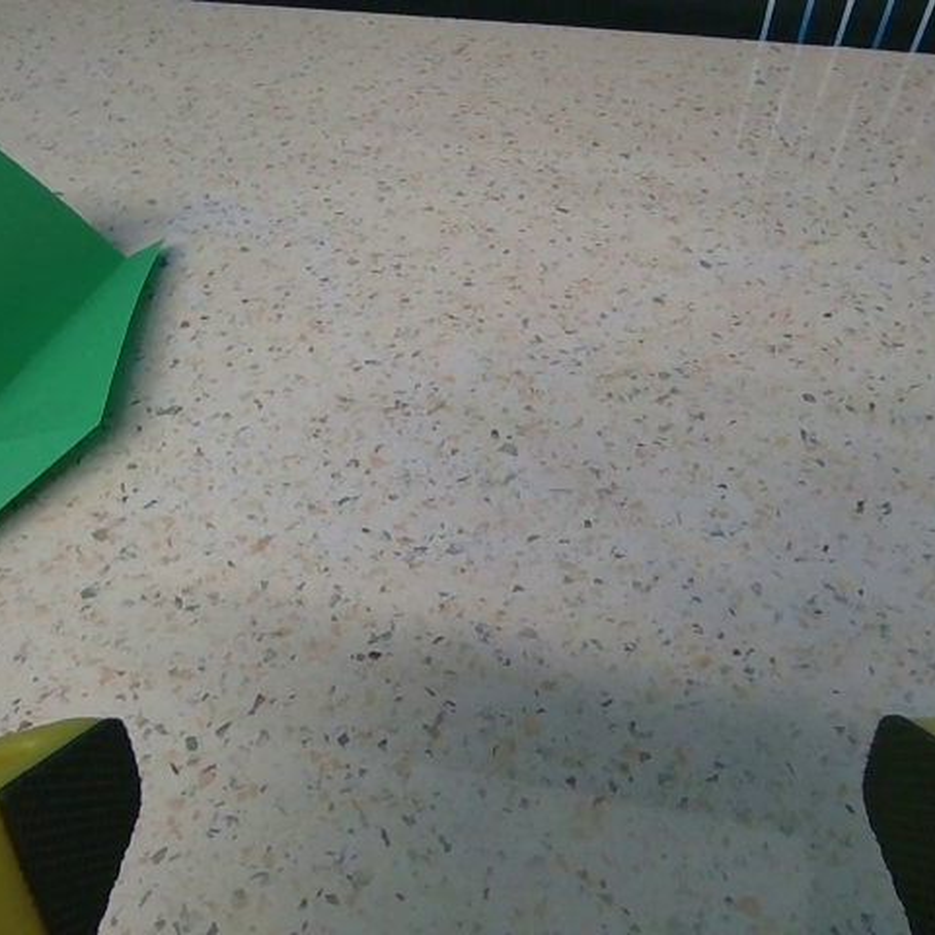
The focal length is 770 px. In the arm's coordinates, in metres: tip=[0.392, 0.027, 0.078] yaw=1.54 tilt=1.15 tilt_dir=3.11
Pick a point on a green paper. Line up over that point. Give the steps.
Green paper: at (0, 302)
Where the gripper would land: (500, 883)
Gap right in the picture ~ -0.151 m
Gap up in the picture ~ 0.154 m
Picture right, in the arm's axes = (cos(yaw), sin(yaw)) = (cos(1.54), sin(1.54)) = (0.031, 1.000)
Picture up, in the arm's axes = (-sin(yaw), cos(yaw)) = (-1.000, 0.031)
Move = gap right * picture right + gap up * picture up = -0.151 * (0.031, 1.000) + 0.154 * (-1.000, 0.031) = (-0.159, -0.146) m
Goal = tip + move = (0.392, 0.027) + (-0.159, -0.146) = (0.233, -0.119) m
Length of the move = sqrt((-0.159)**2 + (-0.146)**2) = 0.216 m
Lined up to begin with (within 0.02 m)? 0.216 >= 0.02, so no
